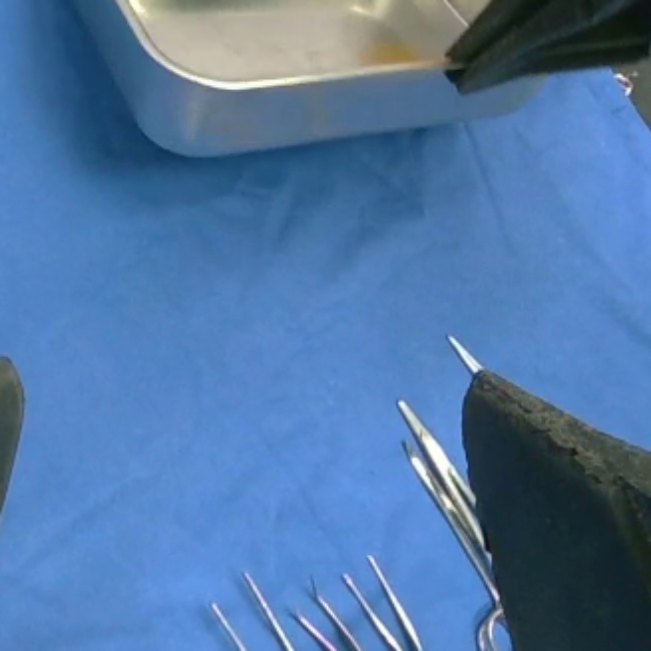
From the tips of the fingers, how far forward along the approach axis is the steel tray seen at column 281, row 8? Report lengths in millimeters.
309 millimetres.
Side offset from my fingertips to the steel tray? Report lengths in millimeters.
19 millimetres right.
